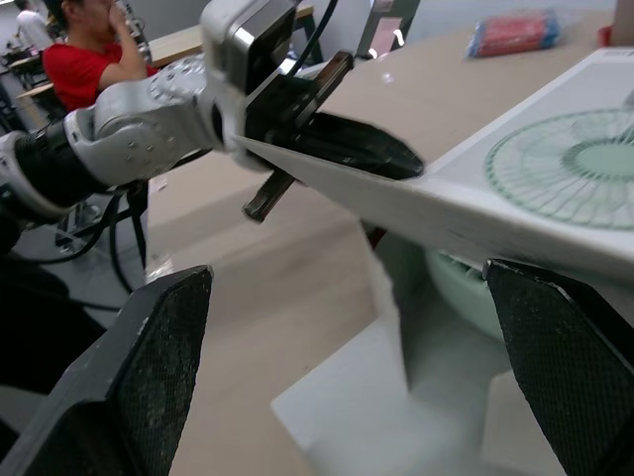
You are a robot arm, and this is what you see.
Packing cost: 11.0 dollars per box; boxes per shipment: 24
The spot at pixel [592, 63]: how much farther than the spot at pixel [380, 454], in centimetres? Just the number.
4.6
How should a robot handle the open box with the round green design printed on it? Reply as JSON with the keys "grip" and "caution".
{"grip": "Hold the edge of a flap or side panel with light, steady pressure", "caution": "Avoid squeezing hard or pulling sharply, as the panels could bend or tear"}
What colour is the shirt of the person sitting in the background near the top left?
The shirt is red.
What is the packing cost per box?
11.0 dollars
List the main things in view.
Robot arm, grippers, open box, table, packet, people, cables
Of the two, the spot at pixel [324, 420] and the spot at pixel [324, 269], which one is farther back?
spot at pixel [324, 269]
Does the camera see the spot at pixel [427, 395] from a shorter distance than the spot seen at [458, 287]? Answer yes or no.
no
At what distance from the camera does the spot at pixel [391, 438] appear, in centimetres? Just the number.
19.0
